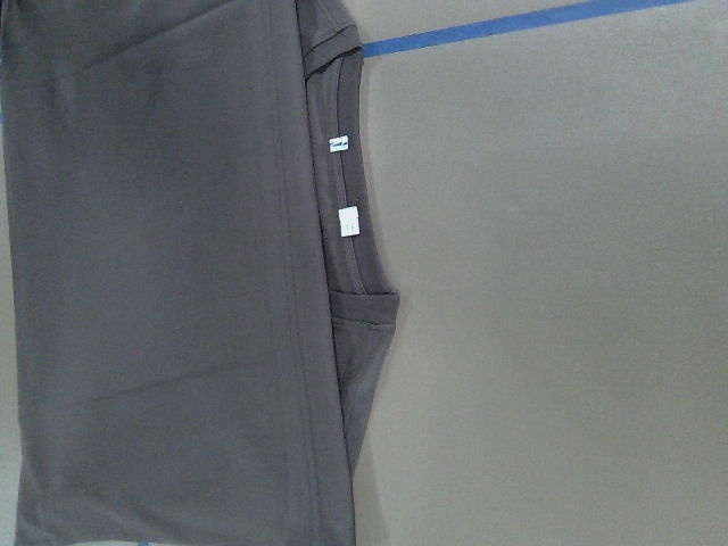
From the viewpoint of this photo, the spot at x=8, y=66 is 49 cm away.
From the viewpoint of this photo, the spot at x=643, y=197 is 28 cm away.
From the viewpoint of this photo, the spot at x=148, y=300 is 40 cm away.
From the viewpoint of this photo, the spot at x=82, y=171 is 44 cm away.
From the viewpoint of this photo, the spot at x=38, y=138 is 46 cm away.
